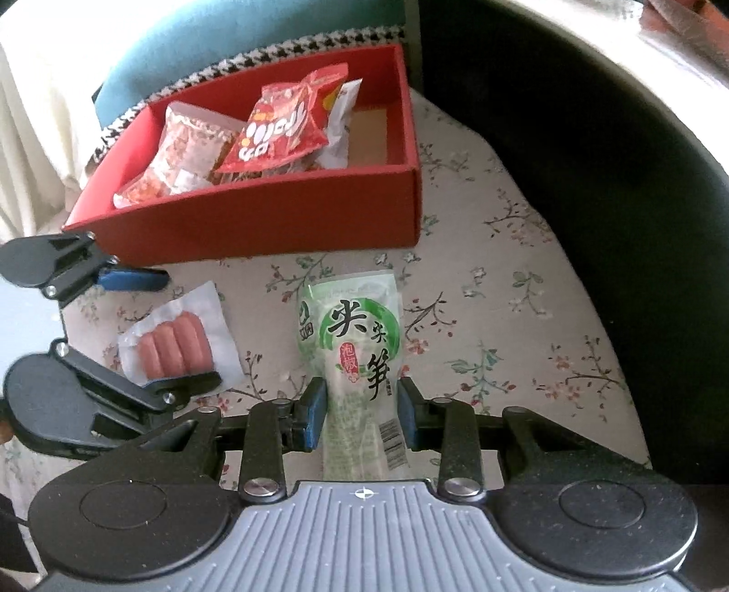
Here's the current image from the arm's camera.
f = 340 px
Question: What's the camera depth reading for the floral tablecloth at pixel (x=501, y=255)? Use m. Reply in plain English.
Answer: Around 0.208 meters.

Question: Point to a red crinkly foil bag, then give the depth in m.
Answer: (x=278, y=132), 0.192 meters

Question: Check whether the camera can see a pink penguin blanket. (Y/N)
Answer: N.

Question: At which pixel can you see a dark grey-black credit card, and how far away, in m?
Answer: I can't find the dark grey-black credit card in this picture.

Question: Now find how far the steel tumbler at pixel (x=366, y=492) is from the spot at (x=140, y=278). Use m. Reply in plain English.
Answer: I don't see the steel tumbler anywhere in the frame.

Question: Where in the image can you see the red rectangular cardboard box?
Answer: (x=273, y=214)

